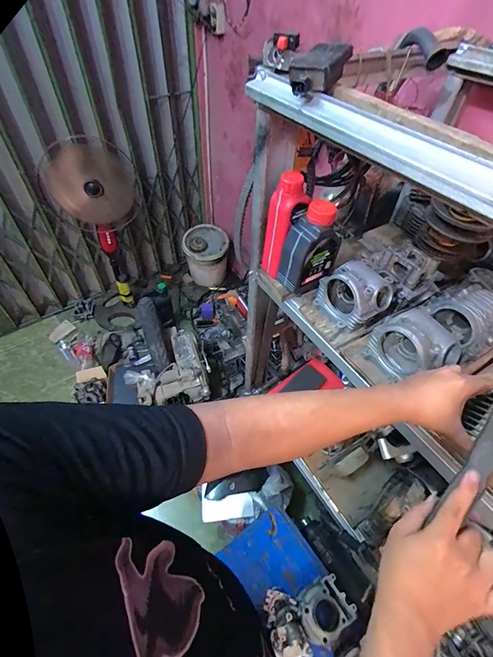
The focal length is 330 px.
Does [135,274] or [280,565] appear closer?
[280,565]

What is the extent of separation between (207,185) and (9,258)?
1.176 m

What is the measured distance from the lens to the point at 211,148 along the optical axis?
5.962ft

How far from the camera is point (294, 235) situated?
629mm

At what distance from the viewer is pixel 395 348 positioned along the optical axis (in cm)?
58.9

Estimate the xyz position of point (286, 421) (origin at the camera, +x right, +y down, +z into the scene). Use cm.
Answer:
(5.0, 11.5, 40.4)

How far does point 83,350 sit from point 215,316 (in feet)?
2.546

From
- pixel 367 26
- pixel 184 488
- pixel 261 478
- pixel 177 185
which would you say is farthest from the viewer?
pixel 177 185

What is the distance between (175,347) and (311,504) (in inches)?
36.13

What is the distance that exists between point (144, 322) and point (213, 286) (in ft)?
2.467

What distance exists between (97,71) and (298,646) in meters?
1.648

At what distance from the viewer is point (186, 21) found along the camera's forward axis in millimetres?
1292

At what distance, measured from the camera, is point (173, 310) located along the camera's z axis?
203.2cm

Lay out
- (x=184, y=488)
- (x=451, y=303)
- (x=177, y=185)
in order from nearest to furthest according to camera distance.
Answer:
(x=184, y=488), (x=451, y=303), (x=177, y=185)

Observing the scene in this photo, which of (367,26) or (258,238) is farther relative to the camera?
(367,26)

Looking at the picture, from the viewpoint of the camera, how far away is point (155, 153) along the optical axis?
5.613 ft

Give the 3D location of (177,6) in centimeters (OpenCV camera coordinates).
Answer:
(-26.0, -121.5, 122.5)

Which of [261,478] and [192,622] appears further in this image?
[261,478]

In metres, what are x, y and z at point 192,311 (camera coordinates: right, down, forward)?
(-0.348, -0.109, 2.102)

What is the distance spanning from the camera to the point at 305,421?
40.7cm

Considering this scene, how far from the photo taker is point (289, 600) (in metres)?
0.802

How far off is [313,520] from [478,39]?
153.7cm

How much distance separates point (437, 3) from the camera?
758 millimetres
